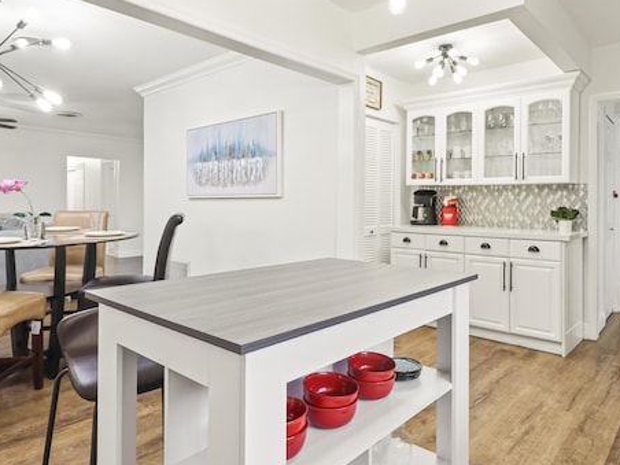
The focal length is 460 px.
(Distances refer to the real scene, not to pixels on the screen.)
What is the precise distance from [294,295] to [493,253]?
9.38ft

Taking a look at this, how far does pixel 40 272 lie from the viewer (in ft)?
13.0

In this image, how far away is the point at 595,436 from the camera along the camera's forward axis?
218 cm

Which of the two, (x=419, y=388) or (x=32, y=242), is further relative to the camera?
(x=32, y=242)

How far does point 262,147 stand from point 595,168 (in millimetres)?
2782

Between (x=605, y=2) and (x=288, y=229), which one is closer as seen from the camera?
(x=605, y=2)

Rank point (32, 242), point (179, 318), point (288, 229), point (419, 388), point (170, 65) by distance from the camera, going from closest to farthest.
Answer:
point (179, 318)
point (419, 388)
point (32, 242)
point (288, 229)
point (170, 65)

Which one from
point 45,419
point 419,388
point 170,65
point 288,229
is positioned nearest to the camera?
point 419,388

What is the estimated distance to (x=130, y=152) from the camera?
9127 millimetres

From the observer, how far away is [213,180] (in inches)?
174

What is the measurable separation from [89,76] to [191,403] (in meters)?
4.71

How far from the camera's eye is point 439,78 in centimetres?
407

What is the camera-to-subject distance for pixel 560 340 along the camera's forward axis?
3.35m

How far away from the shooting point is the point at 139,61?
14.2 feet

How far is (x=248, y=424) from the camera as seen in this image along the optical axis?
0.83m

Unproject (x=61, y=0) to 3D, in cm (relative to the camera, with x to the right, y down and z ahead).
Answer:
(-160, -150, 306)

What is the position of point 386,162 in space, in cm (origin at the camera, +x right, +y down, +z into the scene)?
(75, -69, 448)

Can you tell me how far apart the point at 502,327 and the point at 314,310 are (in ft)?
10.0

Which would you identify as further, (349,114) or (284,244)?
(284,244)

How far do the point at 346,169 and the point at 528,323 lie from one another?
6.18 ft

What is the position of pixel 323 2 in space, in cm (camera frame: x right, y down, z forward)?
(8, -140, 278)

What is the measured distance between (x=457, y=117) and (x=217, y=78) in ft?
7.53

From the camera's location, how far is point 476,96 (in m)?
4.04
